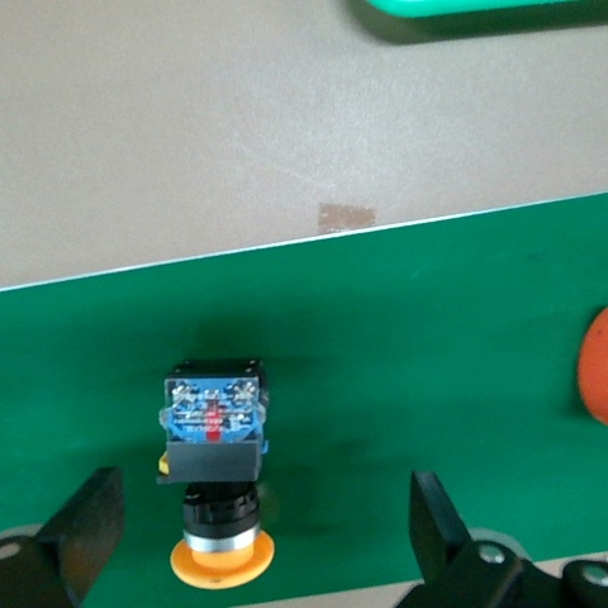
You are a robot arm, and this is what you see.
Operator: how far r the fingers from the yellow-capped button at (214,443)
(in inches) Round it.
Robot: 1 in
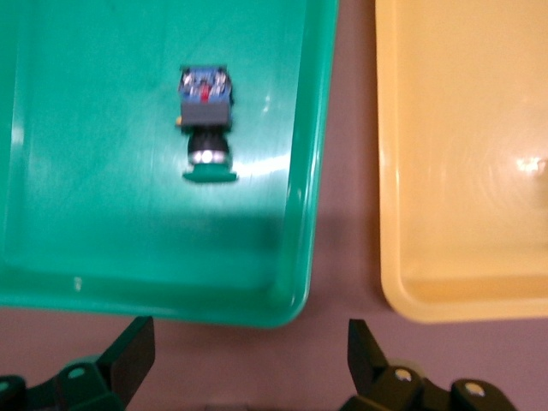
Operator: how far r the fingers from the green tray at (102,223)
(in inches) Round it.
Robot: 6 in
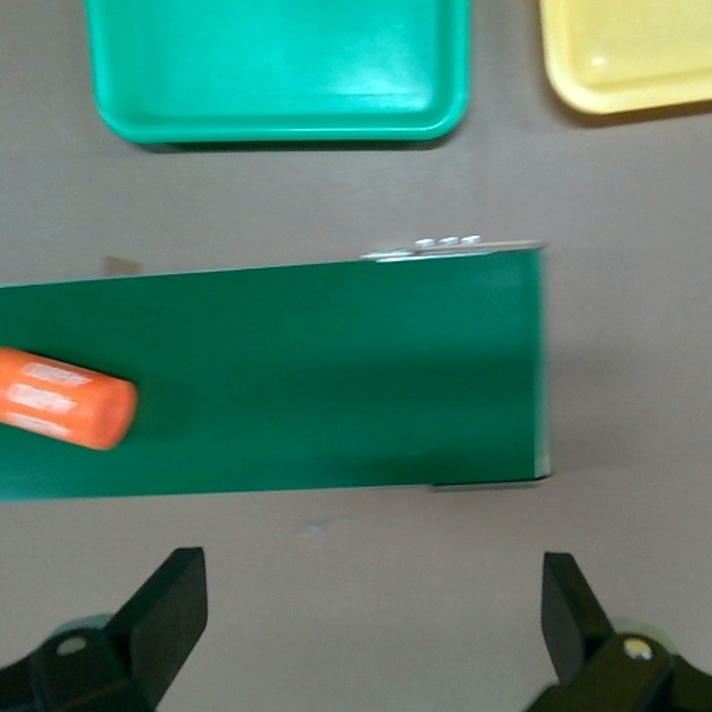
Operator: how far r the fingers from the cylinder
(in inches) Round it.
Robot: 11 in
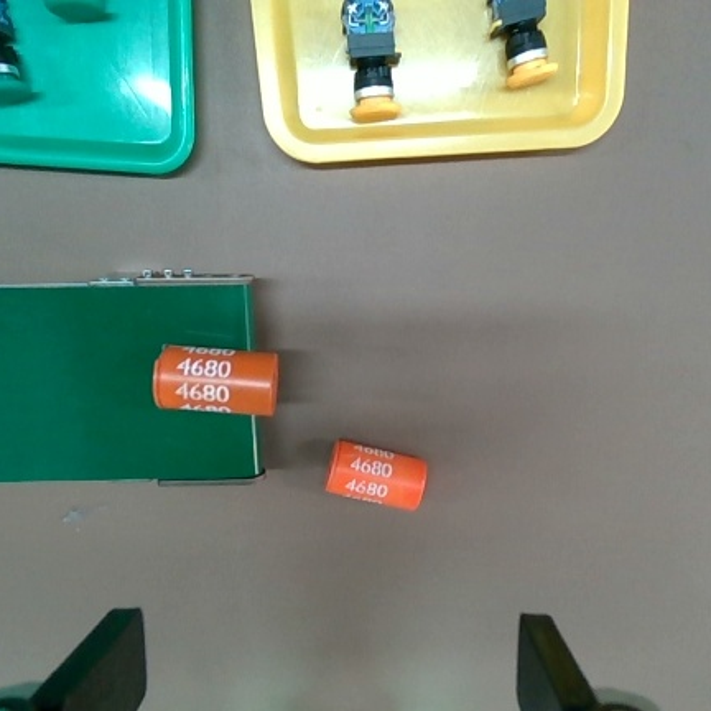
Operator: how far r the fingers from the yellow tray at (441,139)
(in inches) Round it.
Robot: 16 in
